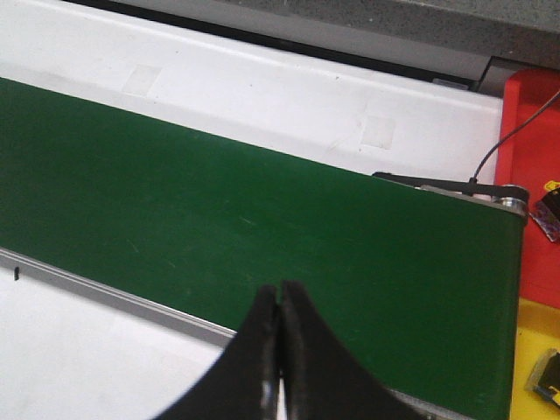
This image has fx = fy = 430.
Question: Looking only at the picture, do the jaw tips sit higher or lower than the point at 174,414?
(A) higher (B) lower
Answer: A

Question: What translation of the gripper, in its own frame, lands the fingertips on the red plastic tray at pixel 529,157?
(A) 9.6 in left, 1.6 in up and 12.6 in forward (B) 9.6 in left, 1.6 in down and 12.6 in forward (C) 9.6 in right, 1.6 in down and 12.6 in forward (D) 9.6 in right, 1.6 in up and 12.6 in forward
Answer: C

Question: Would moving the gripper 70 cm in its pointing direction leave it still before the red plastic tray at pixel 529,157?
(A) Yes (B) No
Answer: B

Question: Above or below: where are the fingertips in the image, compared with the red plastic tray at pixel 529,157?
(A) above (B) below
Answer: B

